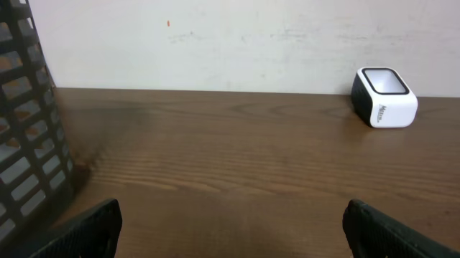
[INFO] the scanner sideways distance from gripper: 28.3cm right
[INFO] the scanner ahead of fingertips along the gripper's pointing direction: 34.1cm
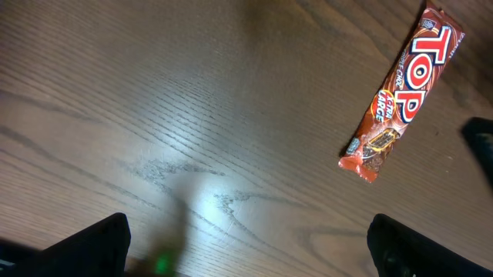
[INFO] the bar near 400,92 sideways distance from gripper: 15.0cm right
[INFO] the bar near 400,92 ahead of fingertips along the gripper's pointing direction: 16.9cm
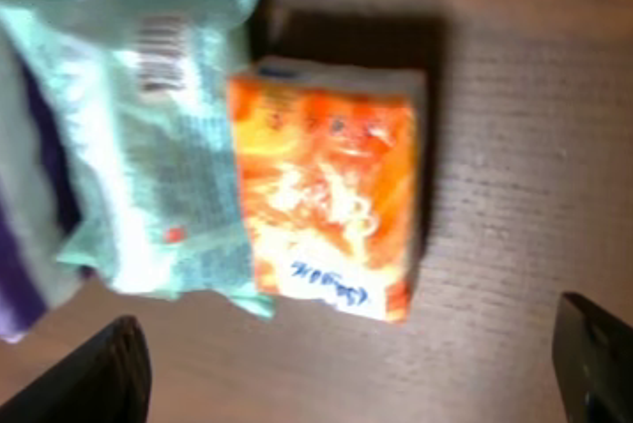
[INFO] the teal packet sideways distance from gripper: 5.2cm left
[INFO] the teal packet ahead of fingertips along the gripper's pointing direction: 7.9cm
